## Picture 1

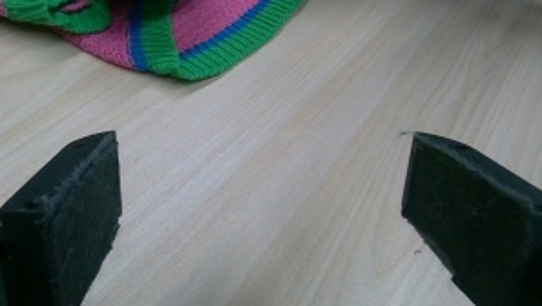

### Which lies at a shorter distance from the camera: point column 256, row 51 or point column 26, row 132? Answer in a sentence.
Point column 26, row 132 sits closer.

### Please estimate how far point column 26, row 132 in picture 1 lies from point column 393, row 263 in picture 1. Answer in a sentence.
It comes to 15.9 cm.

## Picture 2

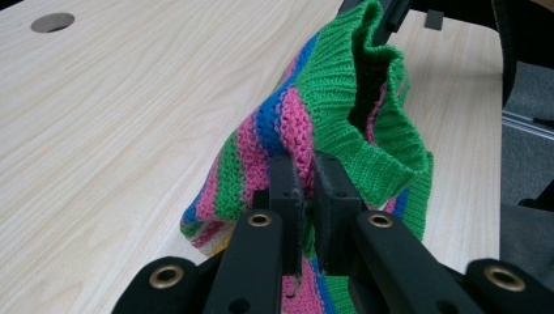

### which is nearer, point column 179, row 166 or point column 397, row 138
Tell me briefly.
Should be point column 397, row 138.

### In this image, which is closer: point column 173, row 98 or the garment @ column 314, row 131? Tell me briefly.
The garment @ column 314, row 131.

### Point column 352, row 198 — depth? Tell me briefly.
About 7.5 cm from the camera.

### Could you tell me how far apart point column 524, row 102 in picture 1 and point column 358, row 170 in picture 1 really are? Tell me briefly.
About 13.9 cm, straight-line.

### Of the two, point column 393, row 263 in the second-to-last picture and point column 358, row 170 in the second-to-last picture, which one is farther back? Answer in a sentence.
Point column 358, row 170 in the second-to-last picture sits farther back.

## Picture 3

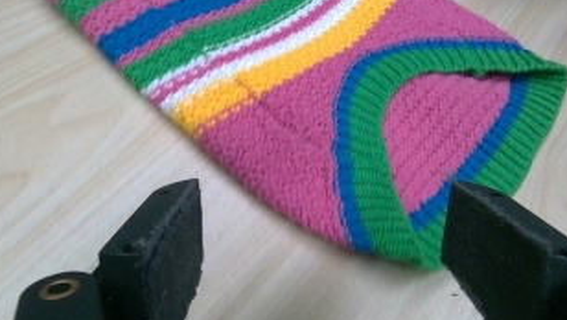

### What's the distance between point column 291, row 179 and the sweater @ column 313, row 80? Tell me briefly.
About 5.1 cm.

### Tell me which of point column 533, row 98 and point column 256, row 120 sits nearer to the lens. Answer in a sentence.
Point column 256, row 120 is closer to the camera.

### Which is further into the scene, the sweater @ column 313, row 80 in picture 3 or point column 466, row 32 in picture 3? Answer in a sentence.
Point column 466, row 32 in picture 3 lies farther out.

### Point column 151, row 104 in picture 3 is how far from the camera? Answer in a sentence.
Its depth is about 16.6 cm.

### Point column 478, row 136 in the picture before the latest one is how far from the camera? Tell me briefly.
Close to 25.2 cm.

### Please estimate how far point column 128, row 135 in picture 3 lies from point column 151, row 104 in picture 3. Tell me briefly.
About 1.8 cm apart.

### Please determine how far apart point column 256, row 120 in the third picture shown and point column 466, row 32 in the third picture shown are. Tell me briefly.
Best guess: 12.5 cm.

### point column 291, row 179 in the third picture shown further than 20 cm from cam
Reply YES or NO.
NO

